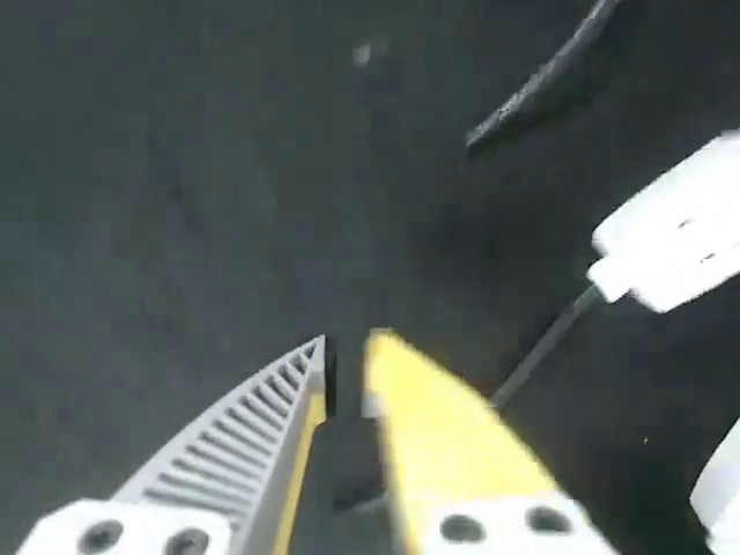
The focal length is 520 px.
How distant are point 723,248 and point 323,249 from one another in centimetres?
11.2

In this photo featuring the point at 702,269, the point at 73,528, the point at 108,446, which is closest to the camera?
the point at 73,528

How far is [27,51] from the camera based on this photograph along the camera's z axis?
0.546 feet

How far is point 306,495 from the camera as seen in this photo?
0.623ft

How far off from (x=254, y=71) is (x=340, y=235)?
57 mm

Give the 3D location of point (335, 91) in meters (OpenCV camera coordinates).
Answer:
(-0.007, -0.055, 0.161)

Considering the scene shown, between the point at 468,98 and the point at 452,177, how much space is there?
0.077 feet

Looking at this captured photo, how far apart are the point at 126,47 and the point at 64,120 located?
0.03 metres

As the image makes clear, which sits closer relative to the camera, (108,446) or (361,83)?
(361,83)

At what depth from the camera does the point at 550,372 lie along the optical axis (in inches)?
6.80

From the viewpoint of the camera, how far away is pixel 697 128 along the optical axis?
0.15 m

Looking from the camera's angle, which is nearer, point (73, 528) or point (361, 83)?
point (73, 528)

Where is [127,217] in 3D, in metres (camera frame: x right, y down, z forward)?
(-0.076, -0.018, 0.174)

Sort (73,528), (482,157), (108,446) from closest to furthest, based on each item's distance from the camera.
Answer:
(73,528) < (482,157) < (108,446)

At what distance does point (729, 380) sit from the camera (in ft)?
0.55

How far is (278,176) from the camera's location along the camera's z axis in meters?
0.17

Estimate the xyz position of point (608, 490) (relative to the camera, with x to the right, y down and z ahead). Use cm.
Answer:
(8.6, 7.5, 18.0)

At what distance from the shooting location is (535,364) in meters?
0.17

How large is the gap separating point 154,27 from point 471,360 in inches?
5.70

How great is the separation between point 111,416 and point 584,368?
6.47 inches

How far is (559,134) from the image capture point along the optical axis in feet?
0.52

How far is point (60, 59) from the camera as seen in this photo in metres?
0.17

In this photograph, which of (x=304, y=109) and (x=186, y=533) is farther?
(x=304, y=109)
